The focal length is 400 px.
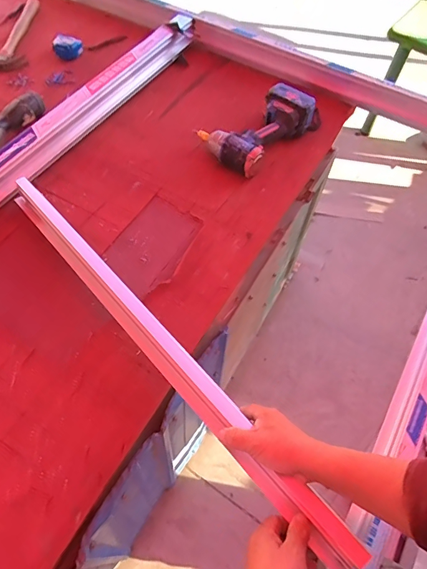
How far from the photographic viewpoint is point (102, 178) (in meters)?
0.876

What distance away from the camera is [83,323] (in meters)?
0.695

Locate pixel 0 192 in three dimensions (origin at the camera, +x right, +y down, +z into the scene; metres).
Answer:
(-0.417, -0.178, 0.781)

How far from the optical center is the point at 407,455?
54.7cm

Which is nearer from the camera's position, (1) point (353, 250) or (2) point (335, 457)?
(2) point (335, 457)

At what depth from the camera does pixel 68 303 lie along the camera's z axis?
71.6 centimetres

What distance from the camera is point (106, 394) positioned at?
2.074 ft

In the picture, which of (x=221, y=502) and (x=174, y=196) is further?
(x=221, y=502)

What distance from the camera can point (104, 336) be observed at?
683 mm

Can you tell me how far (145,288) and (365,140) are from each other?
1859mm

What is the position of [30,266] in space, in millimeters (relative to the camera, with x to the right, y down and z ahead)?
(-345, -34, 748)

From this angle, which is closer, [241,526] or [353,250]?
[241,526]

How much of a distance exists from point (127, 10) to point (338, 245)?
1177 mm

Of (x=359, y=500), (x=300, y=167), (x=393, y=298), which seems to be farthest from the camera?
(x=393, y=298)

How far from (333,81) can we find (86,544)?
1.136 metres

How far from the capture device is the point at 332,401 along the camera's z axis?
1.409 metres

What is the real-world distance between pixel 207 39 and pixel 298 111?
40.4 cm

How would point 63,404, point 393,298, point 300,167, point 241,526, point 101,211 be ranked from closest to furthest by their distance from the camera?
point 63,404
point 101,211
point 300,167
point 241,526
point 393,298

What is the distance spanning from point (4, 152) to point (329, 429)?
4.058 feet

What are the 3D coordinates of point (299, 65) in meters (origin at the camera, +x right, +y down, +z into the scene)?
(0.217, -0.556, 1.082)

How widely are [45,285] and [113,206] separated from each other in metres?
0.221

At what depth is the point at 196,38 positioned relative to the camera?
46.00 inches

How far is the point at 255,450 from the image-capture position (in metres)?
0.469
